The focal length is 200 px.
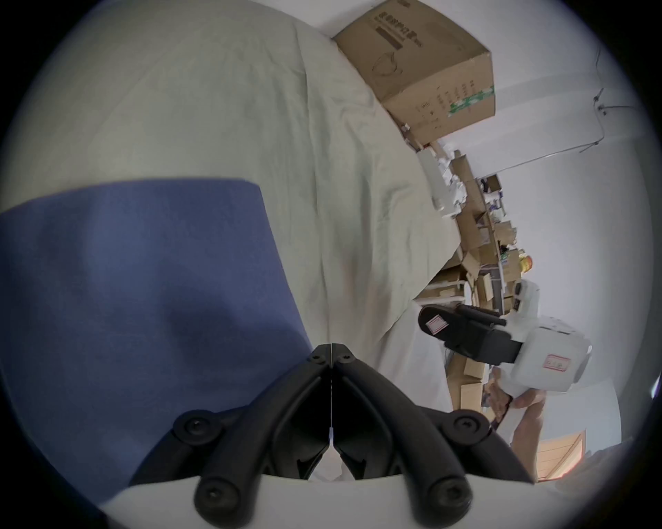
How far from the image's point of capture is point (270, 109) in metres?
0.165

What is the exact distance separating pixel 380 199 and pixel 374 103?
0.437 meters

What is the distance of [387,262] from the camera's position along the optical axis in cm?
25.9

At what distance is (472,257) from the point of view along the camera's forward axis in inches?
50.44

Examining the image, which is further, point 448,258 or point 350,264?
point 448,258

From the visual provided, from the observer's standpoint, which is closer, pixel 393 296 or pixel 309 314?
pixel 309 314

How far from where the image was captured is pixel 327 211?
194 millimetres

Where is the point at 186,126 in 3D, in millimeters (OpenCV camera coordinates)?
(-116, -111, 101)

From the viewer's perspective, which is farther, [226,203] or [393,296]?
[393,296]

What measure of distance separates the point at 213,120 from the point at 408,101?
751 millimetres

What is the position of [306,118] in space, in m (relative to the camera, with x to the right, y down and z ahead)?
(-0.031, -0.188, 0.204)

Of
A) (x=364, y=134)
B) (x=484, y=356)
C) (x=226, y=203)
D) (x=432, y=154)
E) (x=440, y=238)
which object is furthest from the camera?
(x=432, y=154)

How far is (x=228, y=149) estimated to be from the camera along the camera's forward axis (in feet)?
0.420

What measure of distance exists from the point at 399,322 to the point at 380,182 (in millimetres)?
225

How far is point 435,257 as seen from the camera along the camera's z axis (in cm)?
45.1

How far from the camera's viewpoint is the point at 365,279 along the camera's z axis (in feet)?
0.711

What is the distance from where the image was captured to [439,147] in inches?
40.54

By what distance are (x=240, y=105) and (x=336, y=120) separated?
0.542 feet

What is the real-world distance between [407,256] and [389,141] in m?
0.324

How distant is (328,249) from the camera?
0.185 metres

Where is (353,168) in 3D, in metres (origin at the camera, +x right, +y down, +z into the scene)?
(0.032, -0.134, 0.250)

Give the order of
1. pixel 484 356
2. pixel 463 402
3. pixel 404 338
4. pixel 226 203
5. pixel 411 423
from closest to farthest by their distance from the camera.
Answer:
pixel 411 423 → pixel 226 203 → pixel 484 356 → pixel 404 338 → pixel 463 402

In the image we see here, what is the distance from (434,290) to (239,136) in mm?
1249
